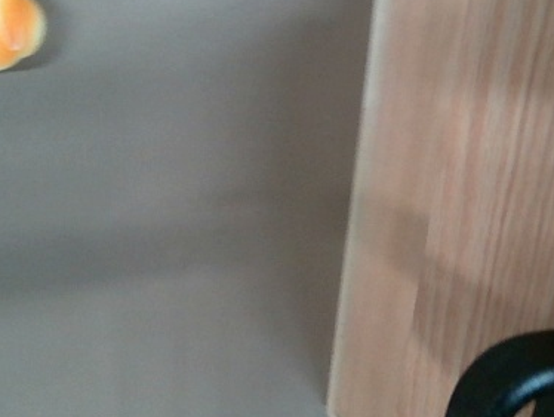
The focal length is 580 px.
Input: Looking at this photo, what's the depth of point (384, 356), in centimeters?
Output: 32.9 centimeters.
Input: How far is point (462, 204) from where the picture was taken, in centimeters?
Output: 21.4 centimeters.
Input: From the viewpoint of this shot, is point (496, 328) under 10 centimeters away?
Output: No.
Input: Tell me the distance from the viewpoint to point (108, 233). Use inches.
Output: 14.3 inches.
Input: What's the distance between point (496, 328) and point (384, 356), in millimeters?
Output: 147 millimeters.
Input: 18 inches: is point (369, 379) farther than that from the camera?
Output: No.
